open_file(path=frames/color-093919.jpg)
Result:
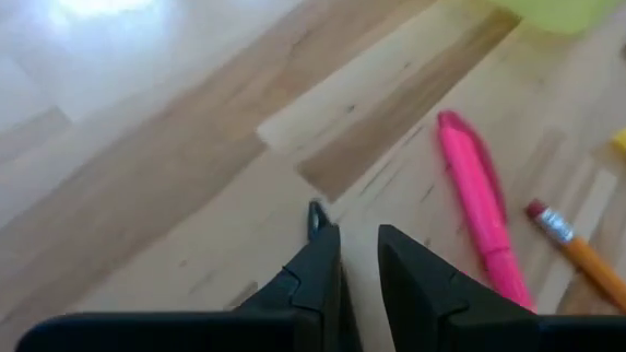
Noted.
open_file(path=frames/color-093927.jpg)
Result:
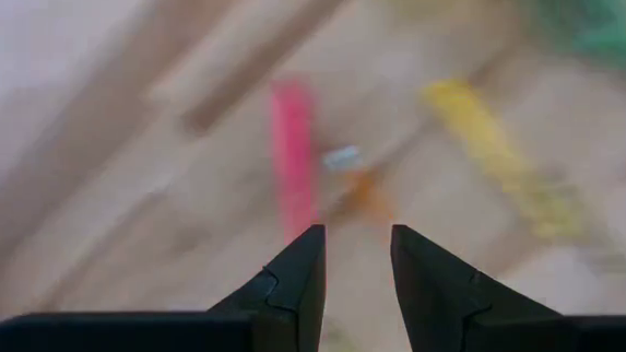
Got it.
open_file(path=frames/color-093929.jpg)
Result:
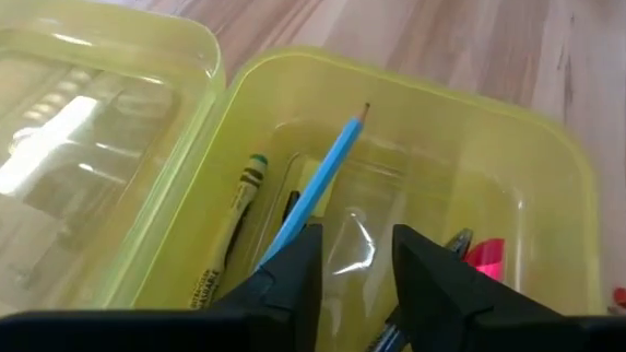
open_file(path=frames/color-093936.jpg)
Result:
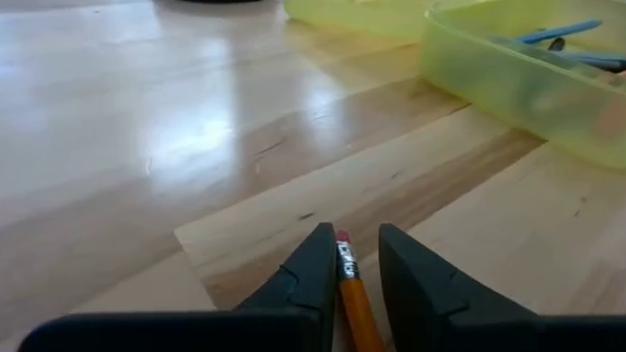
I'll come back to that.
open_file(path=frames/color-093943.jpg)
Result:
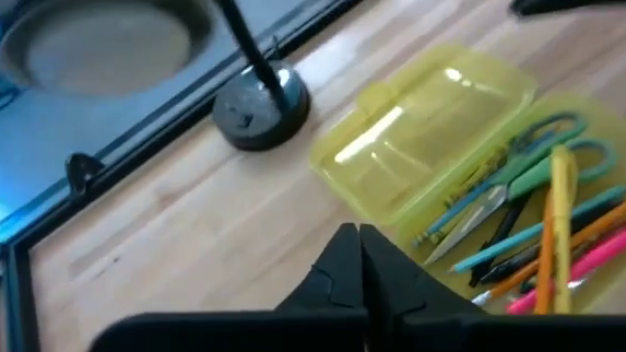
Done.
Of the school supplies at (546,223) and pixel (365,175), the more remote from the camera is pixel (365,175).
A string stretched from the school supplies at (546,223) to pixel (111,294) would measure 46.2 centimetres.
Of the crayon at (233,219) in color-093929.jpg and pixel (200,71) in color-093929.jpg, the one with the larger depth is pixel (200,71) in color-093929.jpg.
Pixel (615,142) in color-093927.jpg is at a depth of 23.2 centimetres.
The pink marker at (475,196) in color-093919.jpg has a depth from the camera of 13.3 centimetres.
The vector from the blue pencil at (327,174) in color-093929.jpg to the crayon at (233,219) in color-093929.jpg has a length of 4.2 centimetres.
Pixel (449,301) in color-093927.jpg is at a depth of 6.3 centimetres.
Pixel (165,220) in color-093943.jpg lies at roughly 44.3 centimetres from the camera.
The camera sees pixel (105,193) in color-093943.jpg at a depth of 50.3 centimetres.
